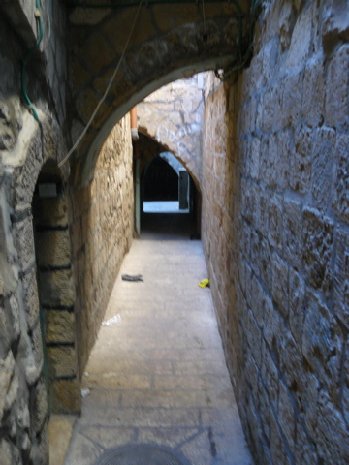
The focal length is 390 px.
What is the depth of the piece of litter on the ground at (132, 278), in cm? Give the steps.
Opposite edges: (121, 277), (142, 278)
True size ≈ 29.1 cm
Size in the image = √((142 − 121)² + (278 − 277)²) = 21 px
Distance from the camera = focal length × true size / size in the image = 390 × 29.1 / 21 = 540.4 cm
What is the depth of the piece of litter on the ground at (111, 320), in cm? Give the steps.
Opposite edges: (102, 325), (120, 316)
True size ≈ 21.7 cm
Size in the image = √((120 − 102)² + (325 − 316)²) = 20 px
Distance from the camera = focal length × true size / size in the image = 390 × 21.7 / 20 = 423.1 cm
